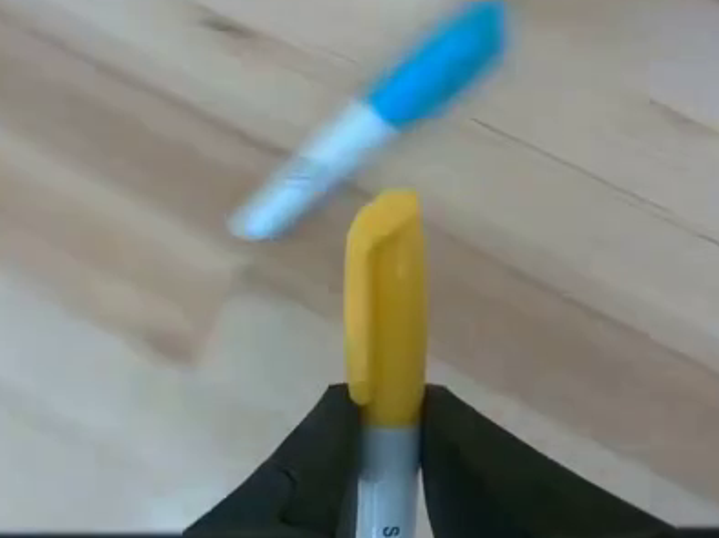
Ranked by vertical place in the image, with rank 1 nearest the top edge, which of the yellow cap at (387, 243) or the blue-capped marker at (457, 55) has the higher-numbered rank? The yellow cap.
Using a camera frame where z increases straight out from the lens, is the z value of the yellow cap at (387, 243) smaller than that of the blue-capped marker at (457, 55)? Yes.
